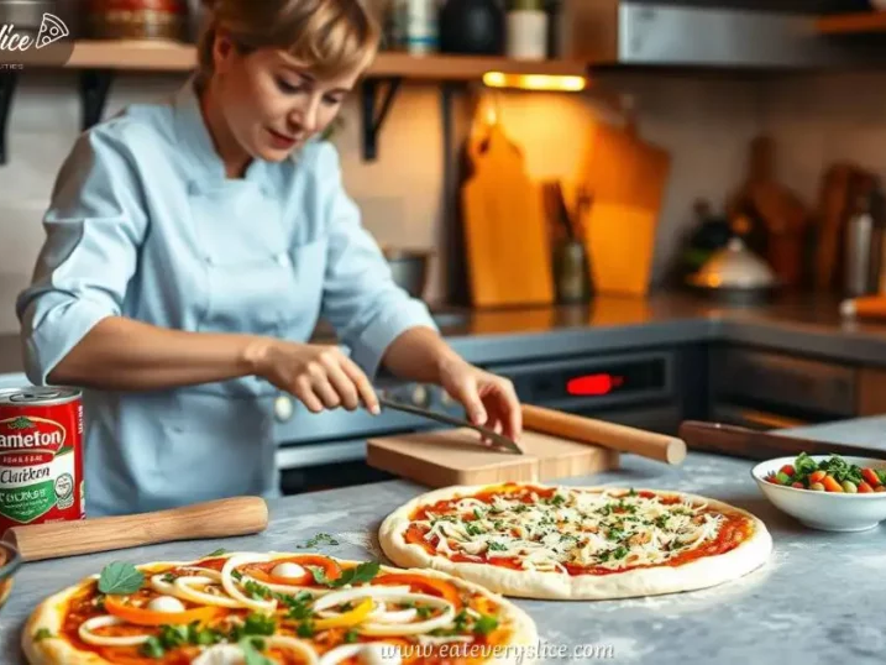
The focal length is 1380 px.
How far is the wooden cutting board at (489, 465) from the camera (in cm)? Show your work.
Opposite edges: (367, 462), (608, 449)
Actual span: about 31.8 cm
Span in pixels = sqrt((608 - 367)^2 + (462 - 449)^2) = 241 px
Depth = focal length * actual span / span in pixels = 1380 * 31.8 / 241 = 182.1 cm
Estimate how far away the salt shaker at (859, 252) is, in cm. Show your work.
Opposite edges: (862, 195), (855, 297)
Actual span: about 26.8 cm
Span in pixels = sqrt((862 - 855)^2 + (297 - 195)^2) = 102 px
Depth = focal length * actual span / span in pixels = 1380 * 26.8 / 102 = 362.6 cm
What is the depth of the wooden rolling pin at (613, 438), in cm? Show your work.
Opposite edges: (522, 414), (686, 454)
Actual span: about 22.7 cm
Span in pixels = sqrt((686 - 522)^2 + (454 - 414)^2) = 169 px
Depth = focal length * actual span / span in pixels = 1380 * 22.7 / 169 = 185.4 cm
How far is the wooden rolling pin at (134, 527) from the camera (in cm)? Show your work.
Opposite edges: (10, 543), (269, 510)
Actual span: about 27.9 cm
Span in pixels = sqrt((269 - 10)^2 + (543 - 510)^2) = 261 px
Depth = focal length * actual span / span in pixels = 1380 * 27.9 / 261 = 147.5 cm
